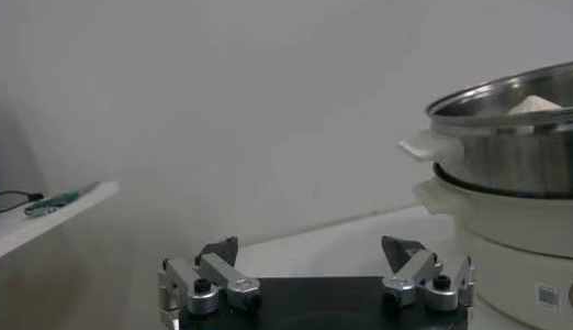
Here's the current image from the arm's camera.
[request] Check whether the spot at pixel (517,251) lies at a greater depth than the spot at pixel (148,240).
[reply] No.
[request] What is the depth value of the spot at pixel (569,92) in cm? Just the number.
[reply] 46.1
[request] What's the distance to the spot at pixel (309,96) from the camera position in cm? Just the number.
[reply] 68.3
[request] What distance separates the spot at pixel (496,194) from the spot at pixel (305,196) in cm? Just the number.
[reply] 43.2
[request] Compute the depth of the spot at pixel (510,55) in camera coordinates. Report lengths in cm. Just the number.
[reply] 64.4
[request] Let me know the depth of the spot at pixel (305,196). Report lengths in cm. Just the number.
[reply] 72.9
[request] distance from camera to the spot at pixel (496,194) in cm? Just the number.
[reply] 32.8
